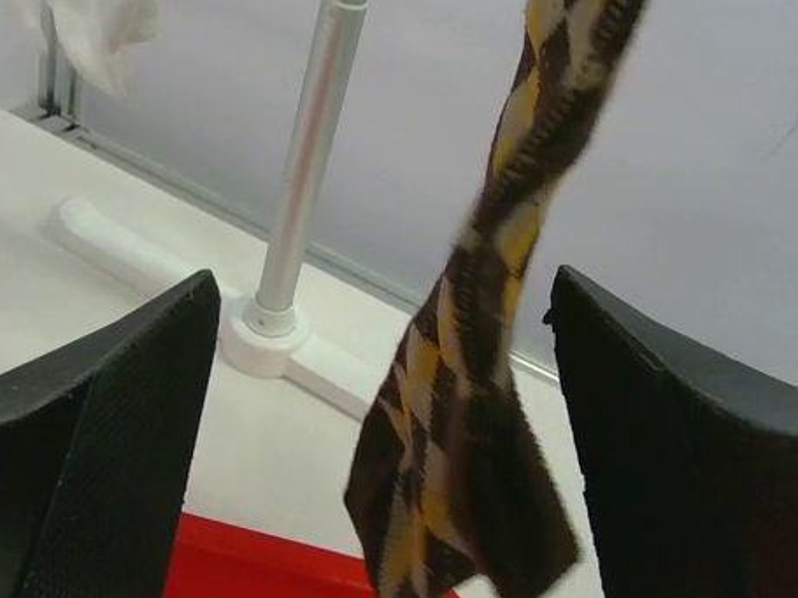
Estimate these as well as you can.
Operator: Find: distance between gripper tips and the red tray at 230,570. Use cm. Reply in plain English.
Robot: It's 20 cm.
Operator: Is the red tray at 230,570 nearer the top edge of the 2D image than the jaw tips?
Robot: No.
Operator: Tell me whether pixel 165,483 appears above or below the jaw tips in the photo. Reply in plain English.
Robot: Pixel 165,483 appears below the jaw tips in the photo.
